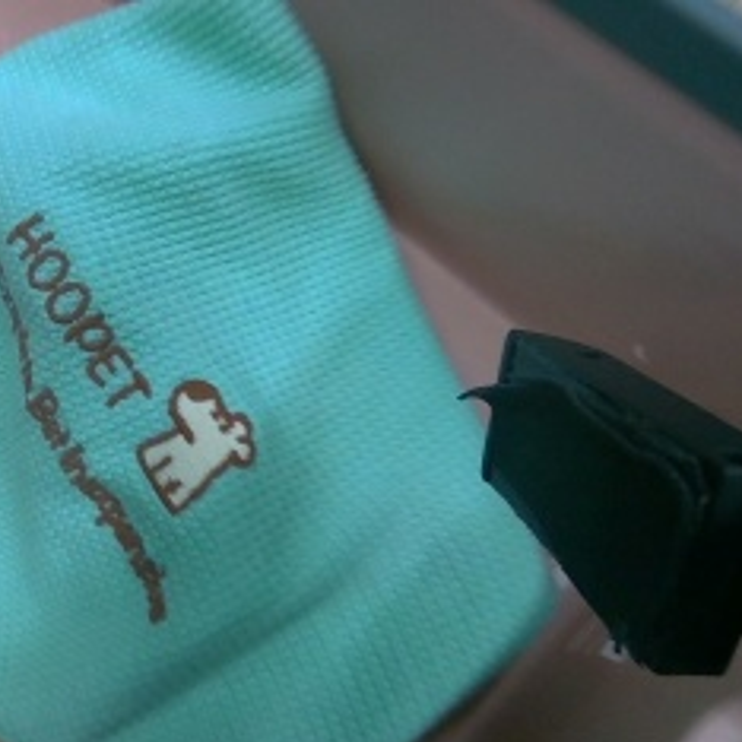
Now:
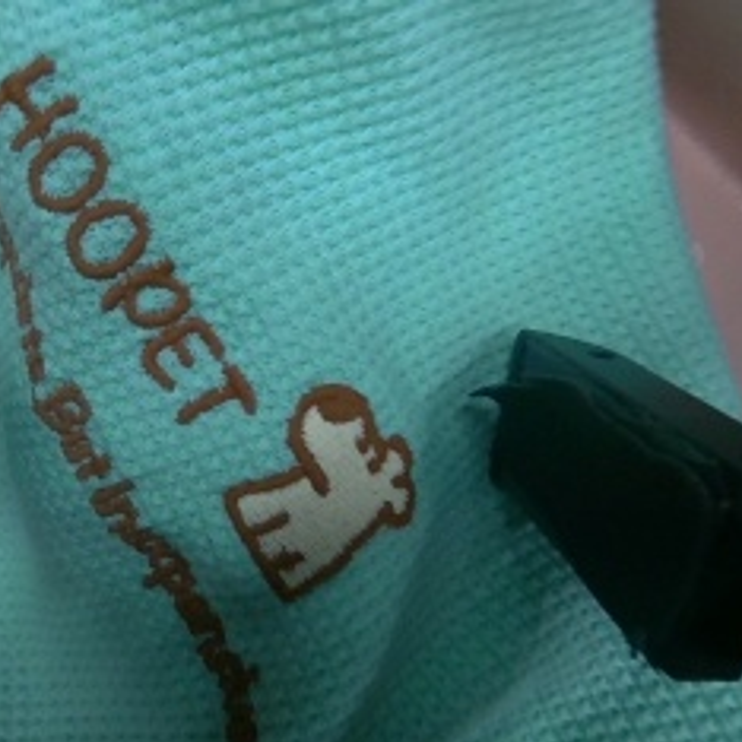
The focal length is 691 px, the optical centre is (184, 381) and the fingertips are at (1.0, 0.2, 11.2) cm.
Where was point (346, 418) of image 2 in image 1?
[203, 399]
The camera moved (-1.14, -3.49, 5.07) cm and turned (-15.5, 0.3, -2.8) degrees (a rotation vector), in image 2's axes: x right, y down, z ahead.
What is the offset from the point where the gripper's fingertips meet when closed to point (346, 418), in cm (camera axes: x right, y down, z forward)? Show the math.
In image 1: (203, 399)
Lens distortion: small
Without the rotation = (203, 399) rotated by (15.5, -0.3, 2.8) degrees = (204, 210)
Parallax in y = 210 - 418 = -208 px
Pixels from centre = 210 - 381 = -171 px
Depth = (focal length × move down - pixels from centre × move ahead) / parallax = (691 × (-3.49) - (-171) × 5.07) / (-208) = (-2411.59 - (-866.97)) / (-208) = -1544.62 / (-208) = 7.4 cm
Right of the camera = (x - centre x) × depth / focal length = (346 - 184) × 7.4 / 691 = 1.7 cm
Down from the camera = (y - centre y) × depth / focal length = (418 - 381) × 7.4 / 691 = 0.4 cm
From the fingertips = (right, down, depth) - fingertips = (1.7, 0.4, 7.4) - (1.0, 0.2, 11.2) = (0.7, 0.2, -3.8) cm
If I closed now, would that point be between the fingertips? maybe
